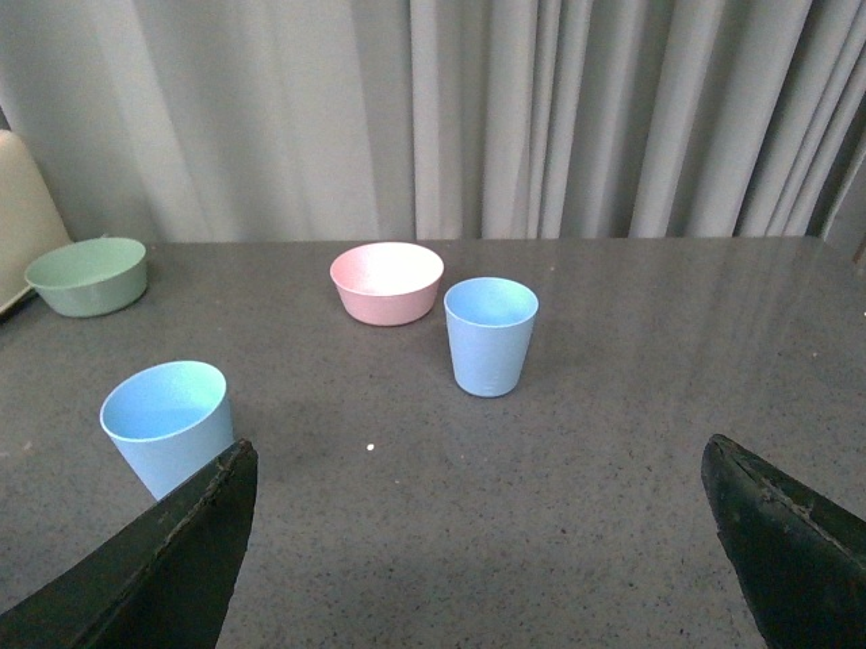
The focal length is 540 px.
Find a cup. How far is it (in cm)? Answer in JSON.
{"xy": [491, 311], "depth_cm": 48.4}
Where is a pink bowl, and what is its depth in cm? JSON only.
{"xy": [386, 280], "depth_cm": 63.1}
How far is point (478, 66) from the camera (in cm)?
62.0
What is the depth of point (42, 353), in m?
0.530
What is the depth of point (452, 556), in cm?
34.1
